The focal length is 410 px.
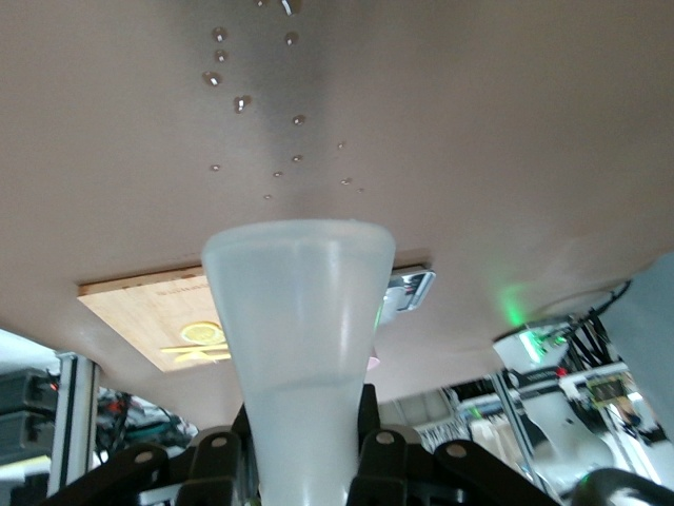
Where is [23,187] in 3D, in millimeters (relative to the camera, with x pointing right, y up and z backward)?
(-266, 57, -340)

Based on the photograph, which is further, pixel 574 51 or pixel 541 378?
pixel 541 378

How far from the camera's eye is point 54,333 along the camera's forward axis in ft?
1.849

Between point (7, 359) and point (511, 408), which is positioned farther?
point (511, 408)

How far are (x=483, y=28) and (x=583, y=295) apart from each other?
92.1 cm

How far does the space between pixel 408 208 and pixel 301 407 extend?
0.403 meters

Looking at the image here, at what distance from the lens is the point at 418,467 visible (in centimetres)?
10.9

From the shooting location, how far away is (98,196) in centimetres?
36.9

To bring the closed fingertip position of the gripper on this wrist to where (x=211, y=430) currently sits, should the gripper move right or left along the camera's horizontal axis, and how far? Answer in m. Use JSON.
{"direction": "left", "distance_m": 0.030}

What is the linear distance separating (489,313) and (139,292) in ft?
2.544

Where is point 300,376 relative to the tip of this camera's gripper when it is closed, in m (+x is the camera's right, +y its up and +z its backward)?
(-0.001, 0.022, 0.038)

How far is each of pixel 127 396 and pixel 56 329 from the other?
41.8 centimetres

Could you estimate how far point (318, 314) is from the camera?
125 mm

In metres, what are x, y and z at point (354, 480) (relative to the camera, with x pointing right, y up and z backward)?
(0.003, -0.051, -0.092)

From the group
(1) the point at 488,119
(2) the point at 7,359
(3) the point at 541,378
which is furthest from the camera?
(3) the point at 541,378

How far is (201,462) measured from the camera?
0.349ft

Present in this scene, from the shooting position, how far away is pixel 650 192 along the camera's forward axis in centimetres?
61.5

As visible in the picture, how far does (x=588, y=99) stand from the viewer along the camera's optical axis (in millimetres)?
406

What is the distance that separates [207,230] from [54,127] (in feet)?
0.583

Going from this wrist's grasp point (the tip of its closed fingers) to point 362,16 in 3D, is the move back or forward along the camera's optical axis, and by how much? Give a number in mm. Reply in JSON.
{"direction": "forward", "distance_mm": 118}

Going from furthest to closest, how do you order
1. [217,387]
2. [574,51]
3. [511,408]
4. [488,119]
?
[511,408] > [217,387] > [488,119] > [574,51]

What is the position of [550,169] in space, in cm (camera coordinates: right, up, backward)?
(25.9, 10.5, -49.8)

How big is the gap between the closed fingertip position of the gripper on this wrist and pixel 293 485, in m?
0.041

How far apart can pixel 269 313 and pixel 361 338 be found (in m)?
0.031

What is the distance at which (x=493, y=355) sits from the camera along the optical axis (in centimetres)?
142.2

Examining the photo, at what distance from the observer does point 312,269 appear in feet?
0.405

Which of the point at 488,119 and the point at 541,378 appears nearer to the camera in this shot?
the point at 488,119
